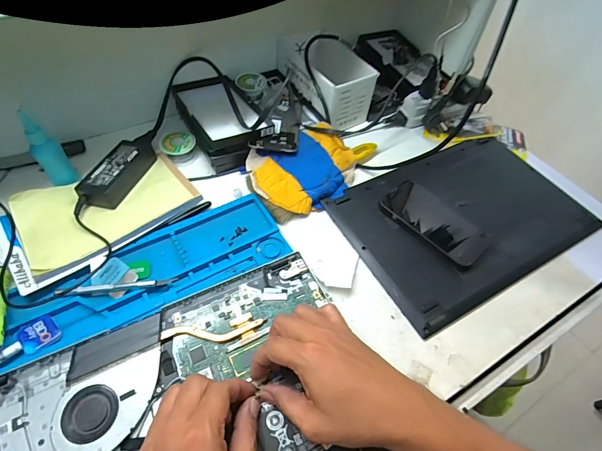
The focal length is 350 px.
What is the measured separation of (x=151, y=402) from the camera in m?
0.338

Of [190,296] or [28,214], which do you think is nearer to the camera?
[190,296]

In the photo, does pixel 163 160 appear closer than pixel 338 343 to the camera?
No

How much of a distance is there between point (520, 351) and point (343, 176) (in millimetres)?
331

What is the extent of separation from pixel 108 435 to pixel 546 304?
50.9cm

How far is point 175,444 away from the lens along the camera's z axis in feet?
0.846

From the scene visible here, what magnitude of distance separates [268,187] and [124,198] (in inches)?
7.88

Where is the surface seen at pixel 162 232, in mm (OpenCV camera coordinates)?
(-184, 9, 468)

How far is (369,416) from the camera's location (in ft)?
0.896

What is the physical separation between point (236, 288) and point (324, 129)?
0.304 metres

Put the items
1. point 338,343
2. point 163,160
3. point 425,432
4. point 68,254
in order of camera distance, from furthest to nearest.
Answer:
point 163,160 → point 68,254 → point 338,343 → point 425,432

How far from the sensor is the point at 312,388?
0.935 feet

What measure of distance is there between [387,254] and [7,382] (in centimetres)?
43.2

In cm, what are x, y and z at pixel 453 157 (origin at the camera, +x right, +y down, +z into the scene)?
(26.2, -11.6, 60.8)

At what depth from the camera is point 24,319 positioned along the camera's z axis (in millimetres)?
391

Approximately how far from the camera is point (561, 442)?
1.110 m

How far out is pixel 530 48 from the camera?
4.425 ft

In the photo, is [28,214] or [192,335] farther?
[28,214]

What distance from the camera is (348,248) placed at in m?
0.484

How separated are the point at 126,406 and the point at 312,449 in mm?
179

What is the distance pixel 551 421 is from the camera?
1.132 metres

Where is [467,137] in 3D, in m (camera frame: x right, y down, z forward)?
(0.306, -0.162, 0.650)

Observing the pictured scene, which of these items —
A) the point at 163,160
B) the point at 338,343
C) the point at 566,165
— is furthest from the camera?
the point at 566,165
